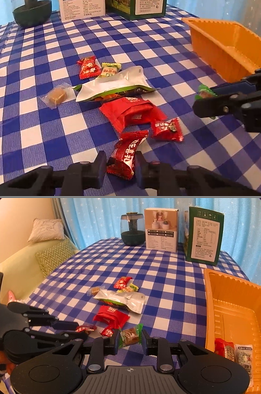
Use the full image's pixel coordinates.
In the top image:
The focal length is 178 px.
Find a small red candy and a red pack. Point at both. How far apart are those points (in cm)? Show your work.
Small red candy: pixel (166, 129), depth: about 18.6 cm
Red pack: pixel (133, 114), depth: about 19.3 cm
Offset in the image plane: about 3.9 cm
Depth offset = 19.3 - 18.6 = 0.7 cm
Distance = sqrt(offset in the image plane^2 + depth offset^2) = sqrt(3.9^2 + 0.7^2) = 4.0 cm
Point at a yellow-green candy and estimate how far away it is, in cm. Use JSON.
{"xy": [110, 69], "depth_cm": 26.5}
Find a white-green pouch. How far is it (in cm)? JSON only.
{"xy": [114, 85], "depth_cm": 22.8}
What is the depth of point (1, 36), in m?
0.404
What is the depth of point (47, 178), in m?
0.081
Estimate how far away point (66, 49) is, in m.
0.322
